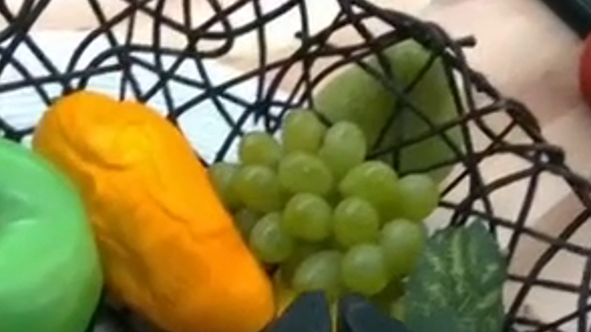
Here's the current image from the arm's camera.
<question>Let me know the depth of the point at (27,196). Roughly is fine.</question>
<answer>8 in</answer>
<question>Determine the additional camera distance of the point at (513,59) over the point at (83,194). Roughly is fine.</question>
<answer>11 in</answer>
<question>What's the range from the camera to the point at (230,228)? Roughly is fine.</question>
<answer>9 in</answer>
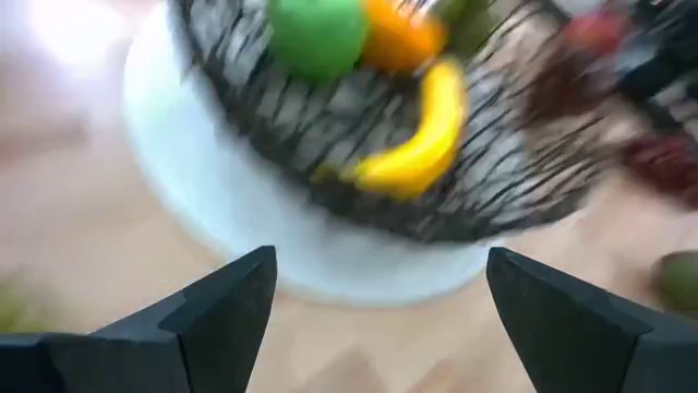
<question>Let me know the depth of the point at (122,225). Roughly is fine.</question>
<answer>8 in</answer>
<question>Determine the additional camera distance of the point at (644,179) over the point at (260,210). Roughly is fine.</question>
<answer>8 in</answer>
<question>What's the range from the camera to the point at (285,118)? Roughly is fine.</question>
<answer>11 in</answer>
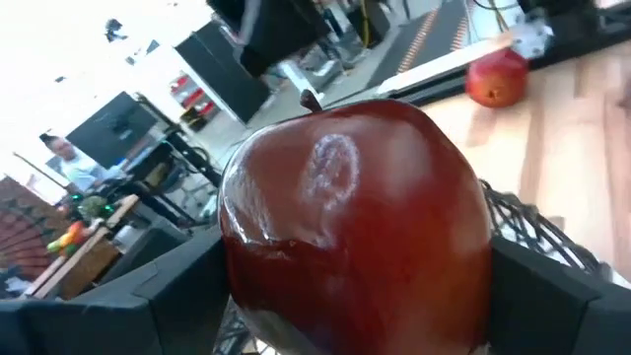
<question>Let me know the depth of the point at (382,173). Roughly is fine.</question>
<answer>3 in</answer>
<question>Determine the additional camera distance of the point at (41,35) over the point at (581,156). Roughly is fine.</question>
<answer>145 in</answer>
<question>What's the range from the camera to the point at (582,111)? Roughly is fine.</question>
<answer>14 in</answer>
